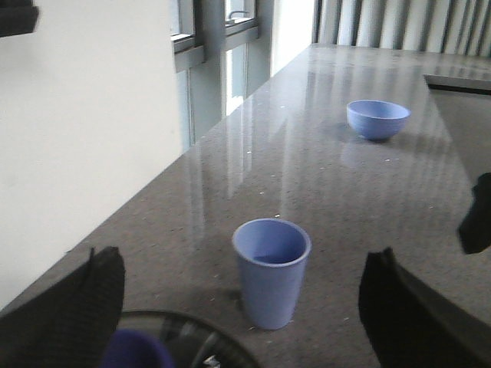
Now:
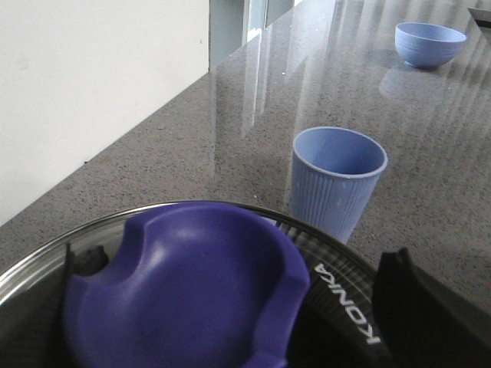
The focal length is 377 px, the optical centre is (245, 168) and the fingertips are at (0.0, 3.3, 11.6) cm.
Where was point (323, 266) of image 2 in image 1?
[214, 357]
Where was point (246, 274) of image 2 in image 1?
out of view
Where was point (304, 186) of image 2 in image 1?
[244, 271]
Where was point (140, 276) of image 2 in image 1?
out of view
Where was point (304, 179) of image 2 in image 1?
[243, 265]
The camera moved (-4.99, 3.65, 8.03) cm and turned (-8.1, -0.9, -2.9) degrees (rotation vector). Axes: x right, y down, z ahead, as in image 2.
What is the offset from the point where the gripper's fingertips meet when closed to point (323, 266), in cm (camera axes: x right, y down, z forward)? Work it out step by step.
Same point in image 1: (214, 357)
Lens distortion: small
With the camera's turn undone = (214, 357) rotated by (8.1, 0.9, 2.9) degrees = (214, 293)
Shift in x = 214 − 323 = -109 px
Pixels from centre = 214 − 245 = -31 px
Depth = (focal length × move right − pixels from centre × move ahead) / shift = (377 × (-4.99) − (-31) × 8.03) / (-109) = (-1881.23 − (-248.93)) / (-109) = -1632.3 / (-109) = 15.0 cm
Right of the camera = (x − centre x) × depth / focal length = (323 − 245) × 15.0 / 377 = 3.1 cm
Down from the camera = (y − centre y) × depth / focal length = (266 − 168) × 15.0 / 377 = 3.9 cm
From the fingertips = (right, down, depth) − fingertips = (3.1, 3.9, 15.0) − (0.0, 3.3, 11.6) = (3.1, 0.6, 3.4) cm
Would the fingertips close on that exact spot? no
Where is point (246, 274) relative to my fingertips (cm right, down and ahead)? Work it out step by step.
Same point in image 1: out of view, so can't triangulate
Estimated depth ≈ 10.4 cm
Right of the camera = (x − centre x) × depth / focal length = (246 − 245) × 10.4 / 377 = 0.0 cm
Down from the camera = (y − centre y) × depth / focal length = (274 − 168) × 10.4 / 377 = 2.9 cm
From the fingertips = (right, down, depth) − fingertips = (0.0, 2.9, 10.4) − (0.0, 3.3, 11.6) = (0.0, -0.4, -1.2) cm
Would the fingertips close on that exact spot? yes
